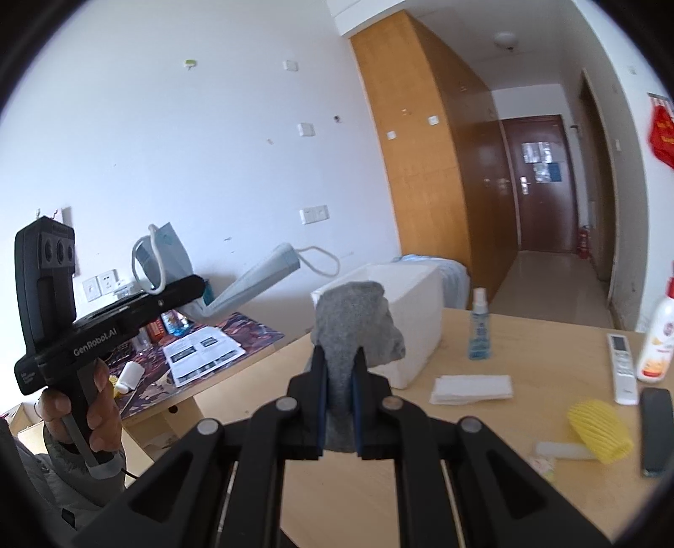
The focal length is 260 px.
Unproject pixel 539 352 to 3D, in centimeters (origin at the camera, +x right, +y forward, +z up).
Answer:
(36.7, 35.4, -11.8)

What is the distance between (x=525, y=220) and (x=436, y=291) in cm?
380.9

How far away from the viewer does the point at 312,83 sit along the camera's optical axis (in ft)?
4.24

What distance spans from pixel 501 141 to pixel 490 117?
0.46 metres

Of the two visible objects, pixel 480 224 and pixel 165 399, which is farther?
pixel 480 224

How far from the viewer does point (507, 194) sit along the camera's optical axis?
2.58 meters

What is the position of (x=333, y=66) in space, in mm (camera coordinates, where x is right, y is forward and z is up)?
(-29, 1376, 1609)

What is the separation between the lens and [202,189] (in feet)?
3.28

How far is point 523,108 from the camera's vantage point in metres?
2.28

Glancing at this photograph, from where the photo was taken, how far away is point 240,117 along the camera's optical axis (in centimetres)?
104.9

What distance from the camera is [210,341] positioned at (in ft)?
2.38

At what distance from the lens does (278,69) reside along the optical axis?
1.12 meters

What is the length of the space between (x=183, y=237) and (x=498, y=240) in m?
2.56

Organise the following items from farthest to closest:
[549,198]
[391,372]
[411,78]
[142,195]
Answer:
1. [549,198]
2. [411,78]
3. [142,195]
4. [391,372]

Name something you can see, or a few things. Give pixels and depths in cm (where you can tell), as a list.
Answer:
- lotion bottle (657,337)
- dark phone (655,430)
- blue spray bottle (479,327): 38.5 cm
- white foam box (405,304): 35.7 cm
- wooden table (527,337): 40.4 cm
- grey sock (354,325): 10.9 cm

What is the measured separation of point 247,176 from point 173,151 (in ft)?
1.32

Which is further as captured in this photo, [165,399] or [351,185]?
[351,185]

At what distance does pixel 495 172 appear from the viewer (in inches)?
83.64
